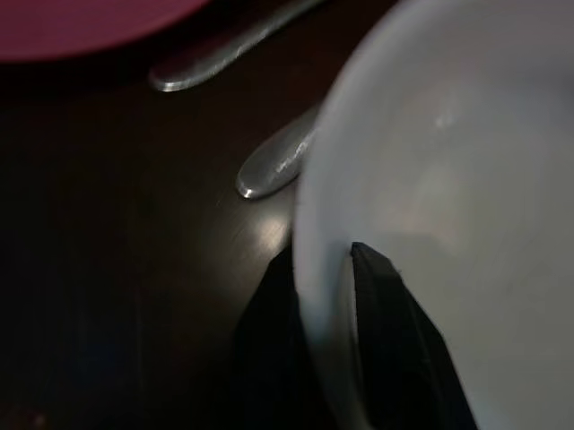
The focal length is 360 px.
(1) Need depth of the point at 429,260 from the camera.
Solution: ~112 mm
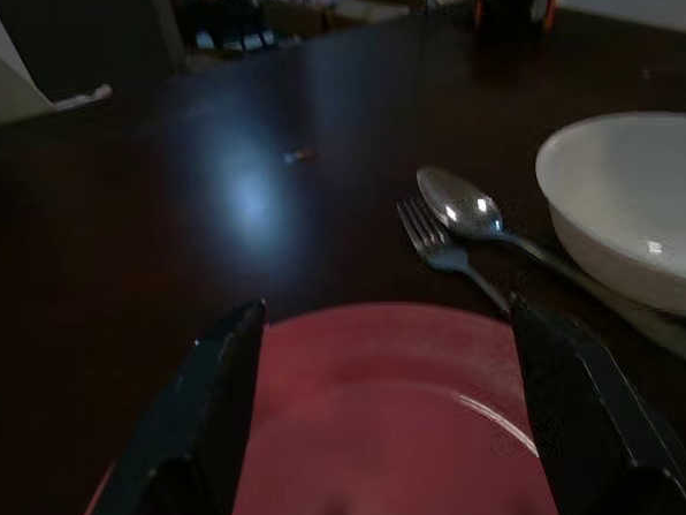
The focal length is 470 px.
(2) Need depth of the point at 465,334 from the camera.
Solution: ~216 mm
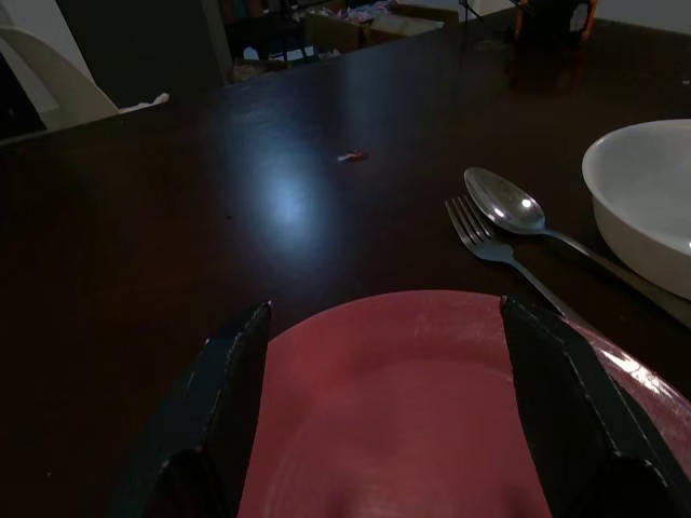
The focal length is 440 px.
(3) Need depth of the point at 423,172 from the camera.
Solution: ~369 mm
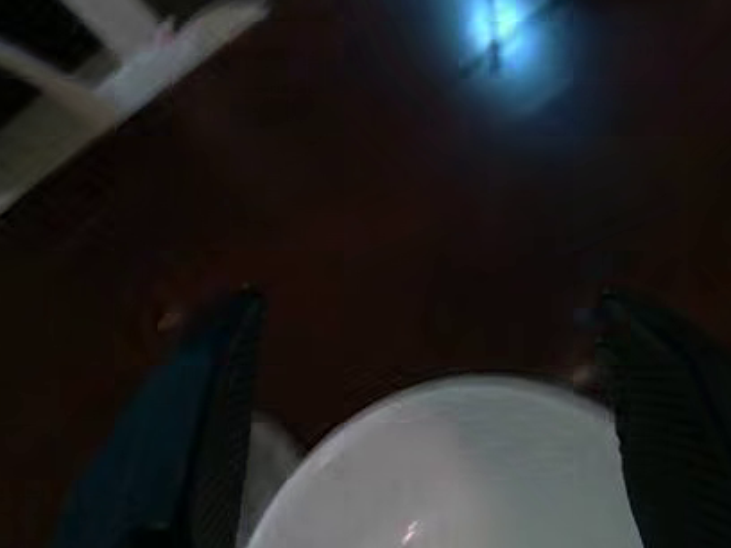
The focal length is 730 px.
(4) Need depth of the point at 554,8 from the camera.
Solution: ~393 mm
